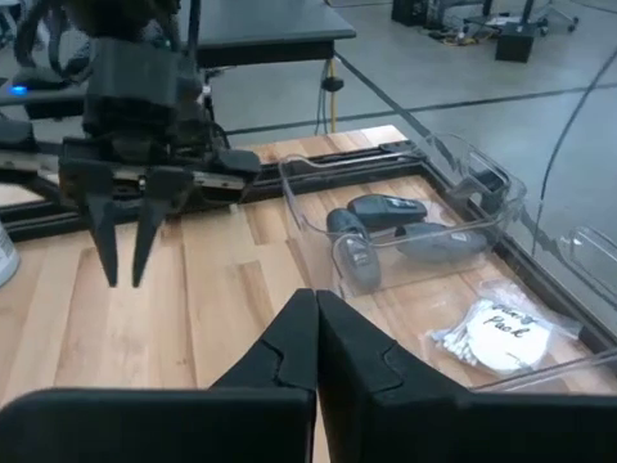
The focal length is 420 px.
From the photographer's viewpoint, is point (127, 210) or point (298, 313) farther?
point (127, 210)

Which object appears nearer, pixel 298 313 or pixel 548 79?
pixel 298 313

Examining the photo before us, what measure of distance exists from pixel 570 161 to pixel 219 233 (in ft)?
8.363

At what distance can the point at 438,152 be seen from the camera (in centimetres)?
65.8

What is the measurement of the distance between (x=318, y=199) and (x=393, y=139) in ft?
0.784

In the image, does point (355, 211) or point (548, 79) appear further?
point (548, 79)

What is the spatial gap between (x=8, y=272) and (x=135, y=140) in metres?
0.366

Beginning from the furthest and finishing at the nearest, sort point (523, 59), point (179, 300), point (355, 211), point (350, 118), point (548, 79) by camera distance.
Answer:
point (523, 59) > point (548, 79) > point (350, 118) > point (355, 211) > point (179, 300)

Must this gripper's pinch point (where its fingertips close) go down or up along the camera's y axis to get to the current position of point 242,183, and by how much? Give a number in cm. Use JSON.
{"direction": "up", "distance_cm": 5.6}

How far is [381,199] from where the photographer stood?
0.561 metres

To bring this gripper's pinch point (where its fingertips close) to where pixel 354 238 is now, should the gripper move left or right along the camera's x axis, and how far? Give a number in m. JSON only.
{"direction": "right", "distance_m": 0.046}

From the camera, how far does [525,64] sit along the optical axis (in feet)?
12.480

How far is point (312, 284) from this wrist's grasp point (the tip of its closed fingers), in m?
0.392

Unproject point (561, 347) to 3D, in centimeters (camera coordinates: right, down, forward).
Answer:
(24.0, 11.1, 41.0)

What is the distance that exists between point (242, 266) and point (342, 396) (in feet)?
1.502

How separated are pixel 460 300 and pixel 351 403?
17.66 inches

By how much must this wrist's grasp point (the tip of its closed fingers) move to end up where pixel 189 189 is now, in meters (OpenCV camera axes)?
(-0.085, -0.048, 0.172)

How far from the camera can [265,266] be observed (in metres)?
0.522

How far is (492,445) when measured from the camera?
0.035 meters

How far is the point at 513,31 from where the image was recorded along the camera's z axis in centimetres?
389.0

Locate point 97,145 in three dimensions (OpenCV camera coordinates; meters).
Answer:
(-0.136, -0.055, 0.258)

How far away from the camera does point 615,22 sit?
4.758 metres

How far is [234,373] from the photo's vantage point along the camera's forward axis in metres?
0.062

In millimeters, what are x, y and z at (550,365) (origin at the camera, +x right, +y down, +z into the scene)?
(220, 122, 390)

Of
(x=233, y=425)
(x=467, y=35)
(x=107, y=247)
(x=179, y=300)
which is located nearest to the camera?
(x=233, y=425)

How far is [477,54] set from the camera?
13.230ft

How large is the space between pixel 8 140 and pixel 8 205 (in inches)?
17.94
